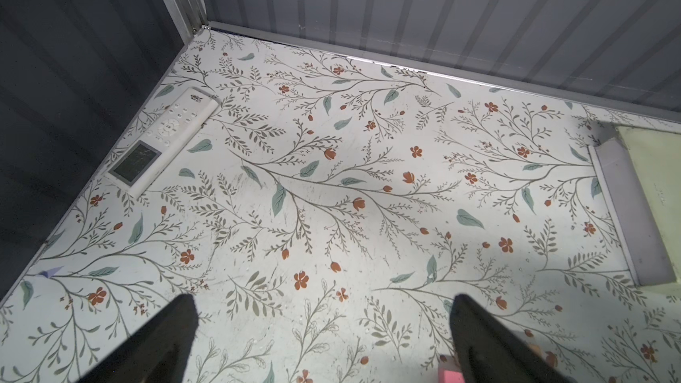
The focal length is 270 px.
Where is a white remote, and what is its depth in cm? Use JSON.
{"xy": [169, 133], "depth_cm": 35.0}
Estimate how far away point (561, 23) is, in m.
0.37
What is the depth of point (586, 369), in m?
0.25
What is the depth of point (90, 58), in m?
0.36
